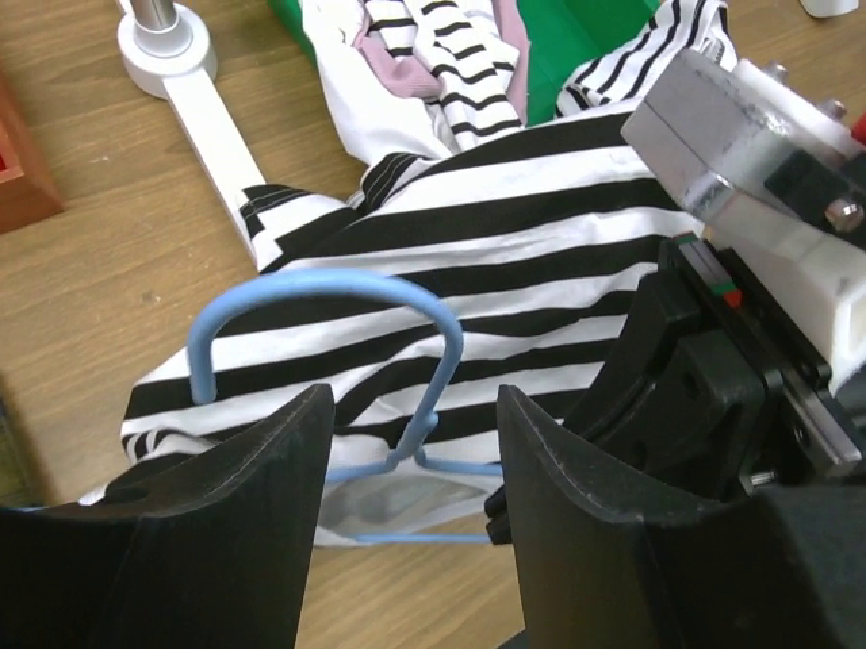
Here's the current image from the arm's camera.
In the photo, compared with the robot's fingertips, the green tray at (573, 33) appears higher.
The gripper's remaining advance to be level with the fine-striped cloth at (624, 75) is 295 mm.
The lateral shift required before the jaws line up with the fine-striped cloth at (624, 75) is 139 mm right.
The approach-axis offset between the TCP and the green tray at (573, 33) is 398 mm.
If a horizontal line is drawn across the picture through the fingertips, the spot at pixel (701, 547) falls below it.
